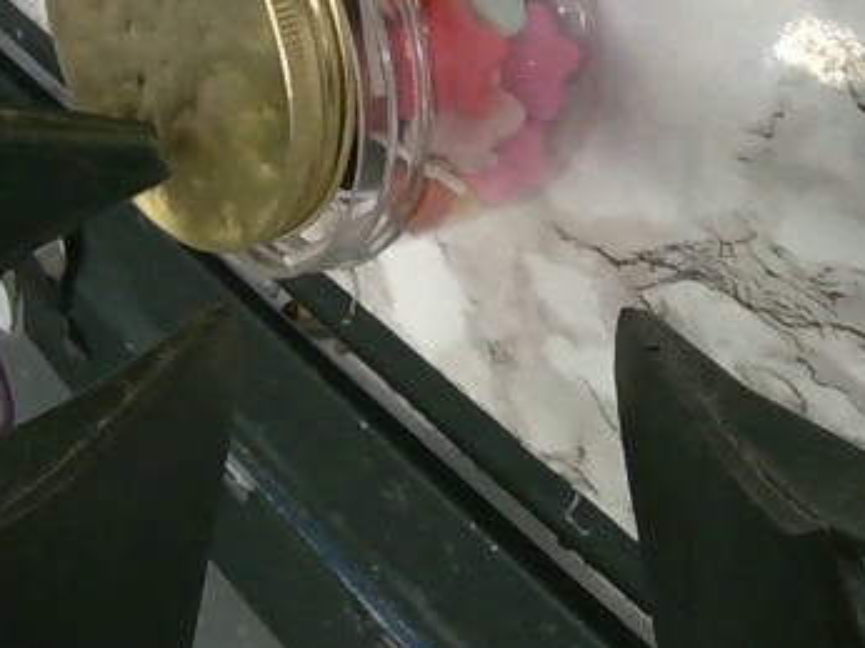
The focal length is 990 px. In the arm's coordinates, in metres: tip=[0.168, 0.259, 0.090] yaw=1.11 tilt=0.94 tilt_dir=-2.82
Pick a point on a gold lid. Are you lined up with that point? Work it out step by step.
Gold lid: at (198, 26)
Where the gripper would land if it went straight down: (695, 229)
Error right in the picture: about -0.052 m
Error up in the picture: about 0.044 m
Picture right, in the arm's axes = (cos(yaw), sin(yaw)) = (cos(1.11), sin(1.11)) = (0.445, 0.896)
Picture up, in the arm's axes = (-sin(yaw), cos(yaw)) = (-0.896, 0.445)
Move = error right * picture right + error up * picture up = -0.052 * (0.445, 0.896) + 0.044 * (-0.896, 0.445) = (-0.063, -0.027) m
Target = tip + move = (0.168, 0.259) + (-0.063, -0.027) = (0.105, 0.232) m
Distance to move = sqrt((-0.063)^2 + (-0.027)^2) = 0.069 m
Lined up (within 0.02 m)? 0.069 >= 0.02, so no
